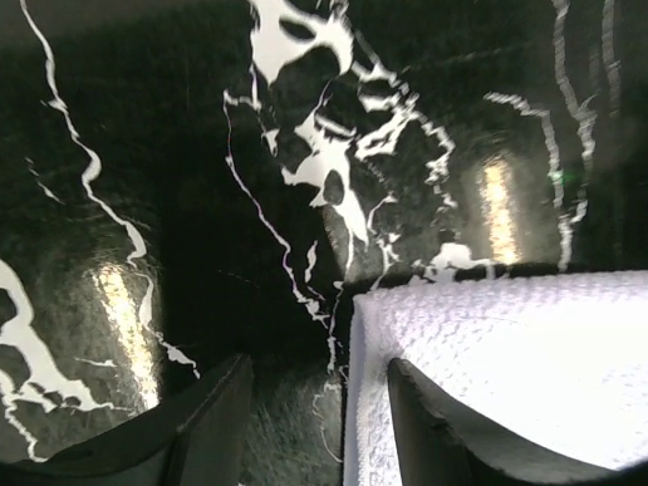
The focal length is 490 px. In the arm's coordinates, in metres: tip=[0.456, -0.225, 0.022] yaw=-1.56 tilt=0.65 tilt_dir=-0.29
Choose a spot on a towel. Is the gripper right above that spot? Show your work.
Towel: pixel (602, 367)
Where the gripper would land: (313, 358)
Gap right in the picture ≈ 0.104 m
Gap up in the picture ≈ -0.007 m
Picture right, in the arm's axes = (cos(yaw), sin(yaw)) = (cos(-1.56), sin(-1.56)) = (0.011, -1.000)
Picture up, in the arm's axes = (-sin(yaw), cos(yaw)) = (1.000, 0.011)
Move = gap right × picture right + gap up × picture up = 0.104 × (0.011, -1.000) + (-0.007) × (1.000, 0.011) = (-0.006, -0.104) m
Goal = tip + move = (0.456, -0.225) + (-0.006, -0.104) = (0.450, -0.329) m
Length of the move = √((-0.006)² + (-0.104)²) = 0.104 m
Lined up (within 0.02 m)? 0.104 ≥ 0.02, so no
